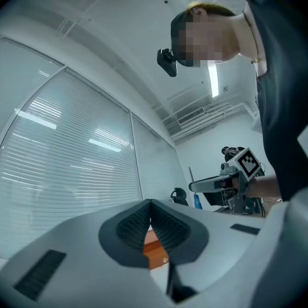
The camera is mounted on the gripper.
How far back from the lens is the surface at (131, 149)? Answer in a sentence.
It's 102 cm away.

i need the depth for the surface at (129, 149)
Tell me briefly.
Estimated at 100 cm.

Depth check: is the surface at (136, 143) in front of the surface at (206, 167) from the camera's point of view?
Yes.

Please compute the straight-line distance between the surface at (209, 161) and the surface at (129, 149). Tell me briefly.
~242 cm

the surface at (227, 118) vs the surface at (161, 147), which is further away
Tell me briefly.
Farther: the surface at (227, 118)

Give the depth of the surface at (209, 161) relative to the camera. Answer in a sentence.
The camera is 246 cm from the surface at (209, 161).

